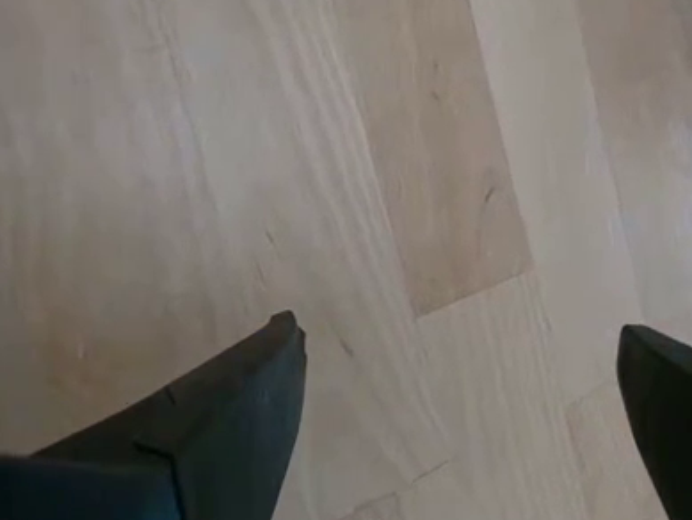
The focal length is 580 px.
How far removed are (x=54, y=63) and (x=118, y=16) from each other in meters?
0.018

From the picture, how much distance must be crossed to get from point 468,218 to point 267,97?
71 millimetres

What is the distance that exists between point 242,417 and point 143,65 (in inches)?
3.99

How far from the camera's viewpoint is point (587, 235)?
199mm

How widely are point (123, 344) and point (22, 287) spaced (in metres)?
0.025

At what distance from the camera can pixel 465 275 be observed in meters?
0.179

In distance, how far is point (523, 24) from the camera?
0.187 metres

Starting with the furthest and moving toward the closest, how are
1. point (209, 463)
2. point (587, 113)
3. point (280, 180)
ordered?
point (587, 113)
point (280, 180)
point (209, 463)

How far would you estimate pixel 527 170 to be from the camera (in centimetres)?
18.8

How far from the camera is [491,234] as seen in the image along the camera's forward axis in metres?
0.183

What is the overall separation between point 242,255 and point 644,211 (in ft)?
0.504

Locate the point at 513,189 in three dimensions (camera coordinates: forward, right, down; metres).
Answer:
(0.186, 0.056, -0.023)

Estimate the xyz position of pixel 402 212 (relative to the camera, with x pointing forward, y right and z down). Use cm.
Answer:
(17.1, 1.7, -1.4)

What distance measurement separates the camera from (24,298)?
13.5 centimetres

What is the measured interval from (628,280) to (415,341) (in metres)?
0.094

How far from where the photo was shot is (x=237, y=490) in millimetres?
76

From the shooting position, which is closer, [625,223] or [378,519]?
[378,519]

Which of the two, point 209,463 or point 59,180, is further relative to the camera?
point 59,180

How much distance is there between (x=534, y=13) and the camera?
189 mm

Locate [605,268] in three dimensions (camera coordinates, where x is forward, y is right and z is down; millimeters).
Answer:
(202, 96, 3)

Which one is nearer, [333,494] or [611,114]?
[333,494]

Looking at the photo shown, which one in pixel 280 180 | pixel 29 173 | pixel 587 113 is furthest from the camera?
pixel 587 113

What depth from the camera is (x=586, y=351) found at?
0.198 metres
